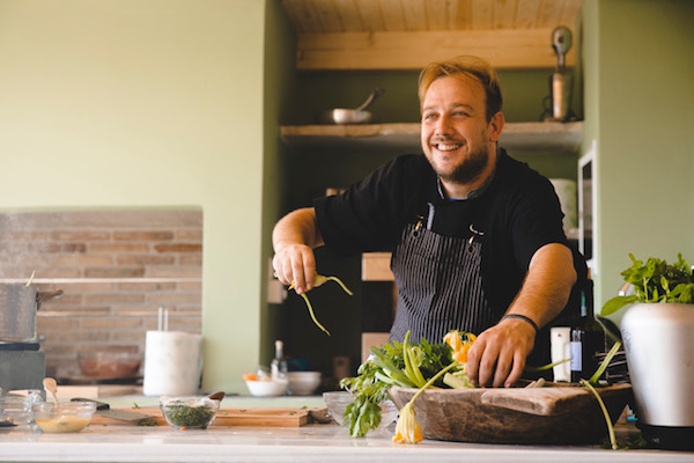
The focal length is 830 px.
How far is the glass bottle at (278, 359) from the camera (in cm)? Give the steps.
Opposite edges: (277, 340), (279, 378)
Real size across the view: about 17.0 cm
Apparent size = sqrt((279 - 277)^2 + (378 - 340)^2) = 38 px
Distance from the camera = focal length * real size / apparent size = 830 * 17.0 / 38 = 371.3 cm
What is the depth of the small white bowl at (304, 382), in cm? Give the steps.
Opposite edges: (287, 382), (321, 382)
Real size across the view: about 14.6 cm
Apparent size = 321 - 287 = 34 px
Distance from the camera = focal length * real size / apparent size = 830 * 14.6 / 34 = 356.4 cm
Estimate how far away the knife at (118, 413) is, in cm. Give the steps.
Opposite edges: (71, 400), (157, 424)
Real size across the view: about 19.4 cm
Apparent size = sqrt((157 - 71)^2 + (424 - 400)^2) = 89 px
Distance from the camera = focal length * real size / apparent size = 830 * 19.4 / 89 = 180.9 cm
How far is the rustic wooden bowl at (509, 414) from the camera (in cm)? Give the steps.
Opposite edges: (415, 413), (622, 413)
Real size across the view: about 33.5 cm
Apparent size = 622 - 415 = 207 px
Distance from the camera = focal length * real size / apparent size = 830 * 33.5 / 207 = 134.3 cm
